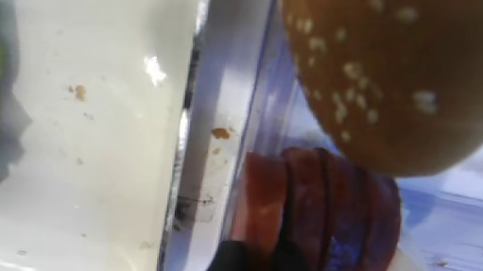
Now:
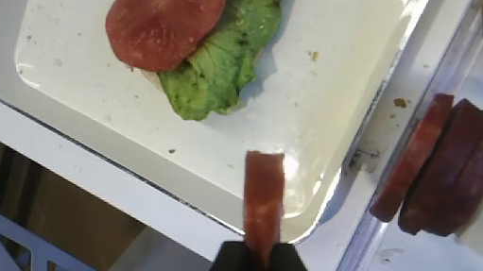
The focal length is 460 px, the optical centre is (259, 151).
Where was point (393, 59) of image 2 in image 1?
[185, 104]
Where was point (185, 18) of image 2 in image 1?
out of view
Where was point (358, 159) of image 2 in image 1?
[188, 209]
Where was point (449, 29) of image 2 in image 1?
[257, 25]
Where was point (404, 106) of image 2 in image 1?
[226, 136]
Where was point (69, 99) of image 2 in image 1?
out of view
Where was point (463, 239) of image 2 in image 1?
out of view
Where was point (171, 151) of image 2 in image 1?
out of view
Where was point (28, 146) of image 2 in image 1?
out of view
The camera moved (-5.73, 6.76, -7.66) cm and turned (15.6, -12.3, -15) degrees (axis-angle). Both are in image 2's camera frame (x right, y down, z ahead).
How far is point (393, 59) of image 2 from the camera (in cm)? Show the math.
In image 1: (185, 104)
Lens distortion: small
Without the rotation = (185, 104) rotated by (-15.6, 12.3, 15) degrees = (282, 224)
Disparity in y = 224 - 59 = 165 px
Pixels from centre = 224 - 151 = 73 px
Depth = (focal length · move down - pixels from centre · move ahead) / disparity = (460 · 6.76 - 73 · (-7.66)) / 165 = (3109.6 - (-559.18)) / 165 = 3668.78 / 165 = 22.2 cm
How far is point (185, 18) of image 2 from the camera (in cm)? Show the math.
In image 1: out of view, so can't triangulate
Depth by eye ≈ 24.2 cm
